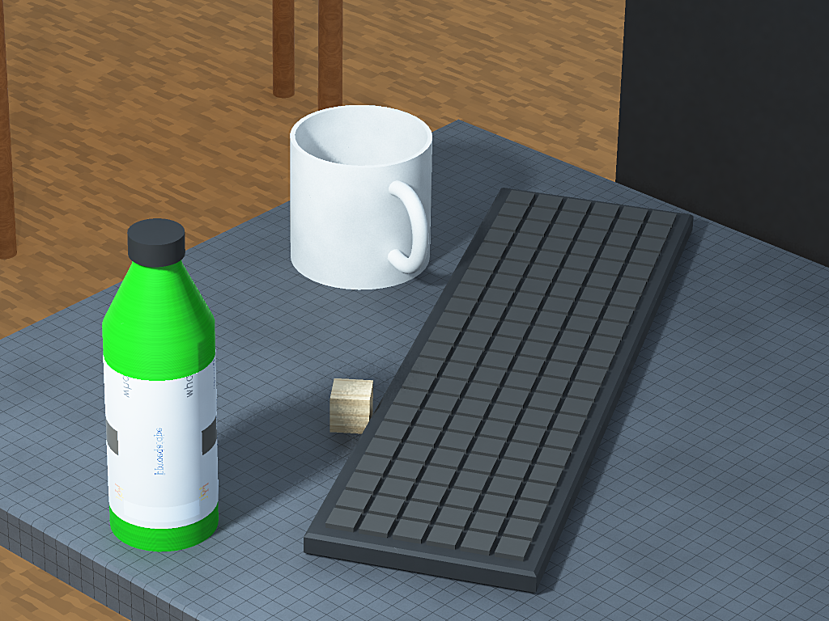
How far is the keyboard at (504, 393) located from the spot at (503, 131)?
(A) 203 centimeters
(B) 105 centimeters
(A)
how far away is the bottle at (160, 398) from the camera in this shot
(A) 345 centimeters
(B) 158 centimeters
(B)
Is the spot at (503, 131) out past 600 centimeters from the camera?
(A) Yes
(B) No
(B)
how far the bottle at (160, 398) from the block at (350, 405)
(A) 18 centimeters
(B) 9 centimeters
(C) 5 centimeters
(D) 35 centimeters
(A)
